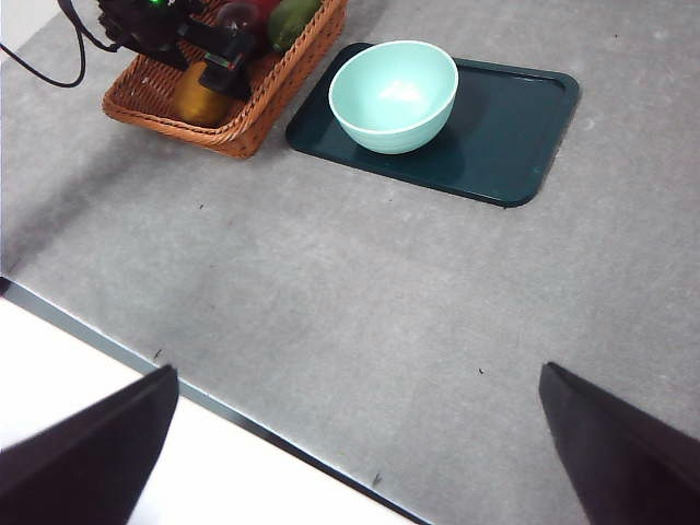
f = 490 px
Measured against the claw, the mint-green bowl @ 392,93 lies right.
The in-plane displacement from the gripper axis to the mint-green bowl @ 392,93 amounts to 3cm to the right and 5cm up.
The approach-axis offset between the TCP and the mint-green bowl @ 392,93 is 43cm.
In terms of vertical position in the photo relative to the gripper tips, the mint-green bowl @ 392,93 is further up.
